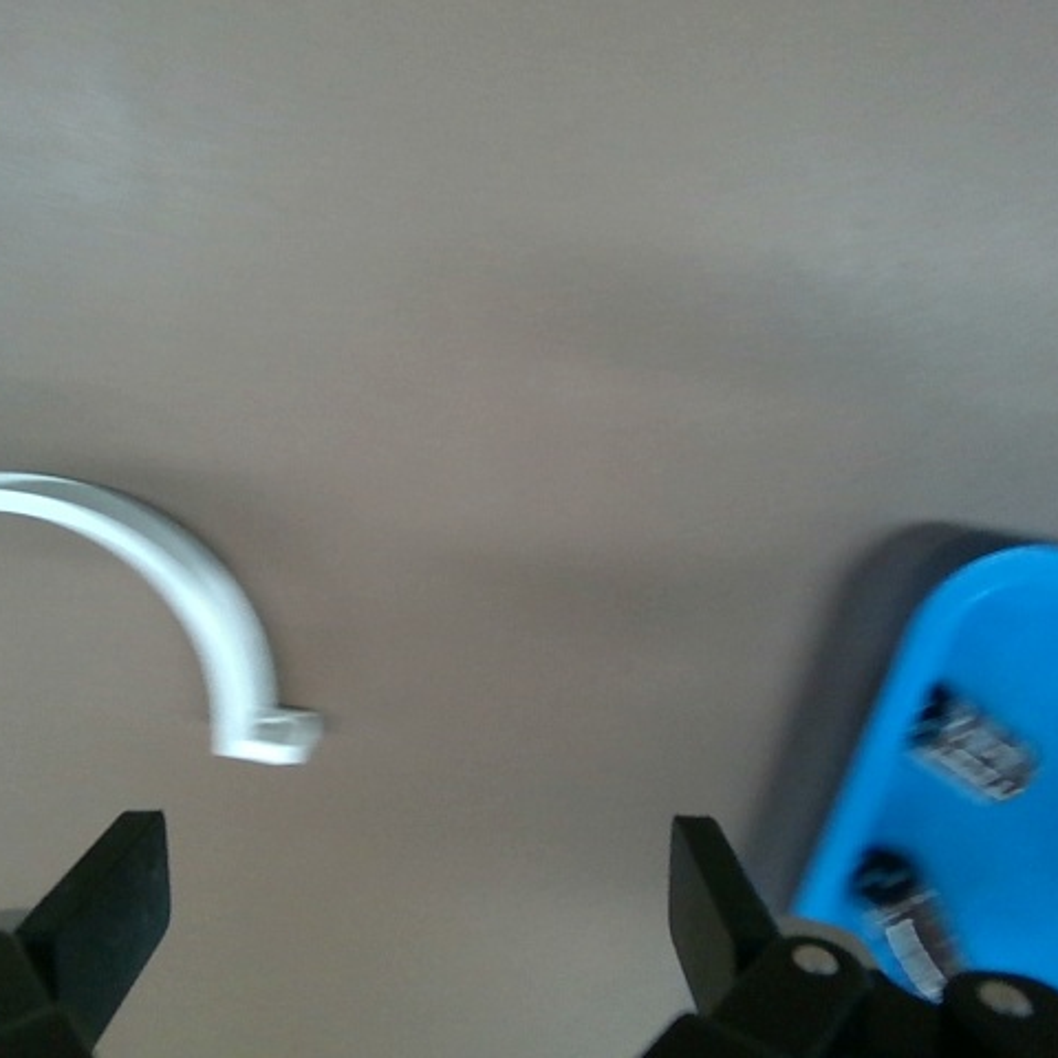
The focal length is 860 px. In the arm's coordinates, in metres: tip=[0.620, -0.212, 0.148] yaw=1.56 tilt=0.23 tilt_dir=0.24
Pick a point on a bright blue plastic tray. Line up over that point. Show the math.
Bright blue plastic tray: at (1050, 880)
Where the gripper would land: (418, 583)
Offset right in the picture ≈ 0.271 m
Offset up in the picture ≈ -0.150 m
Picture right, in the arm's axes = (cos(yaw), sin(yaw)) = (cos(1.56), sin(1.56)) = (0.011, 1.000)
Picture up, in the arm's axes = (-sin(yaw), cos(yaw)) = (-1.000, 0.011)
Move = offset right × picture right + offset up × picture up = 0.271 × (0.011, 1.000) + (-0.150) × (-1.000, 0.011) = (0.153, 0.269) m
Target = tip + move = (0.620, -0.212) + (0.153, 0.269) = (0.773, 0.057) m
Distance to move = √(0.153² + 0.269²) = 0.309 m
Lined up before the move (within 0.02 m)? 0.309 ≥ 0.02, so no
